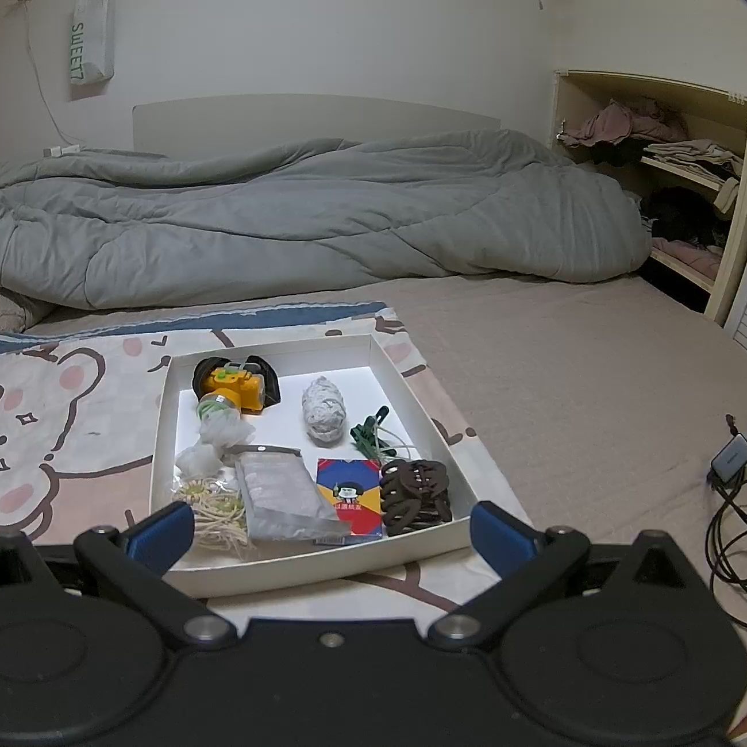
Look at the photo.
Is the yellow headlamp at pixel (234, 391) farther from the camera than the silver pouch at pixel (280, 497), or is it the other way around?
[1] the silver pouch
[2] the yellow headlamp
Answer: [2] the yellow headlamp
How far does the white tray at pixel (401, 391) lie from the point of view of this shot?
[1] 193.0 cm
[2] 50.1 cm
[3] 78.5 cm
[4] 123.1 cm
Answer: [2] 50.1 cm
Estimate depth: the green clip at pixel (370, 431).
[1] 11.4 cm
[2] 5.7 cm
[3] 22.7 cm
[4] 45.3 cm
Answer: [4] 45.3 cm
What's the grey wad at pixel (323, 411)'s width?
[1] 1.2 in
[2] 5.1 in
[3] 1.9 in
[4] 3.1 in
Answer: [3] 1.9 in
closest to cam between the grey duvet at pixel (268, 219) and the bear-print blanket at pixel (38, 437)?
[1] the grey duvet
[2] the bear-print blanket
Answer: [2] the bear-print blanket
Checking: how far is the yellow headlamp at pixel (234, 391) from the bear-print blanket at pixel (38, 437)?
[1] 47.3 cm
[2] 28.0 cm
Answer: [2] 28.0 cm
